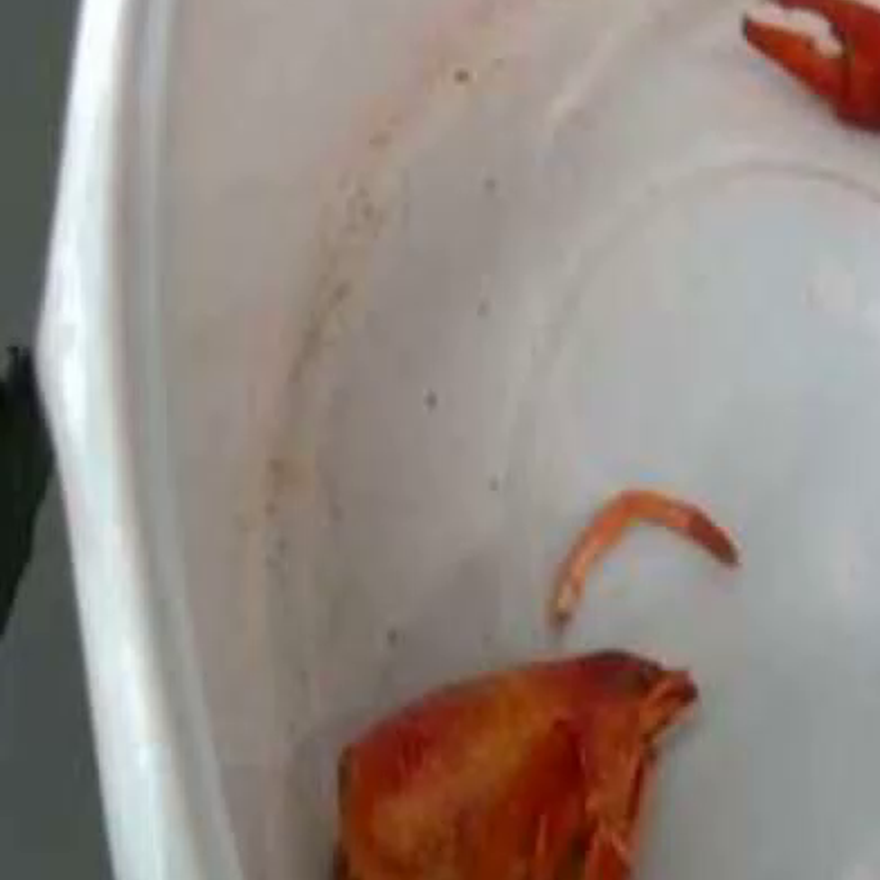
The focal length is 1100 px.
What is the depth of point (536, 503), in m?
0.175
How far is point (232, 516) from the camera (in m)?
0.164
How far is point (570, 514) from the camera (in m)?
0.176
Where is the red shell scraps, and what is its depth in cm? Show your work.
Pixel: (503, 806)
Edge pixels: (334, 860), (649, 781)
Span in the image = sqrt((649 - 334)**2 + (860 - 781)**2) = 325 px
Actual span ~ 4.9 cm
Depth = focal length * actual span / span in the image = 1100 * 4.9 / 325 = 16.6 cm
